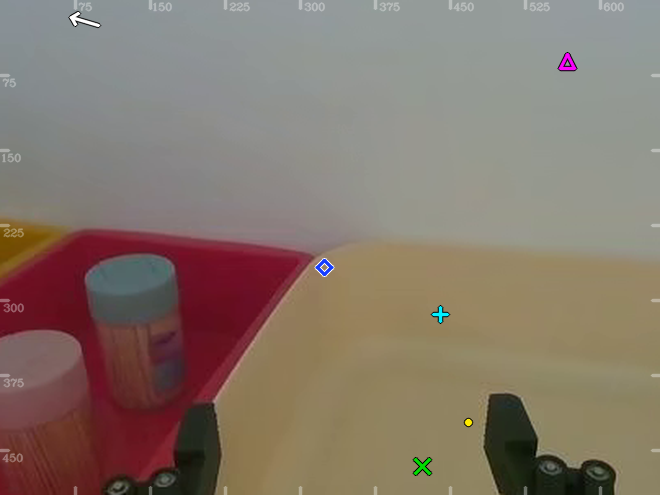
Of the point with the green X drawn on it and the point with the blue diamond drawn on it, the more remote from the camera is the point with the blue diamond drawn on it.
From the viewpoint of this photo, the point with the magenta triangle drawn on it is 13.5in away.
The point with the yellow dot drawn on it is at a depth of 14.3in.
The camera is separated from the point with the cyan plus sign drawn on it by 16.1in.
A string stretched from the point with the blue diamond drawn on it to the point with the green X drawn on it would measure 5.0in.
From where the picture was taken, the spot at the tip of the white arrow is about 15.6in away.
